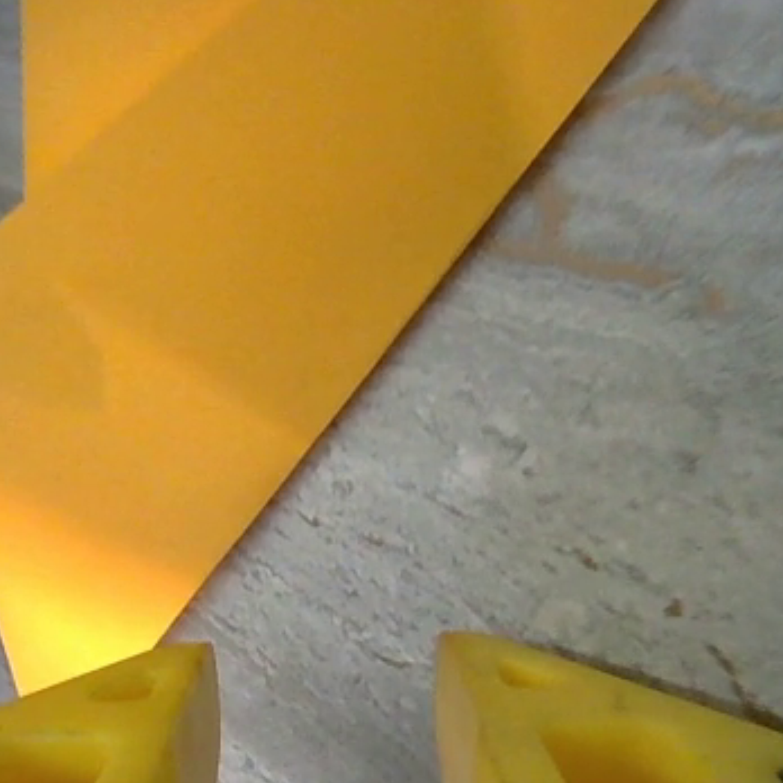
Reaching the orange-yellow paper at (x=293, y=86) means the fingers travel 0.4 centimetres left, 5.7 centimetres up and 3.0 centimetres forward.
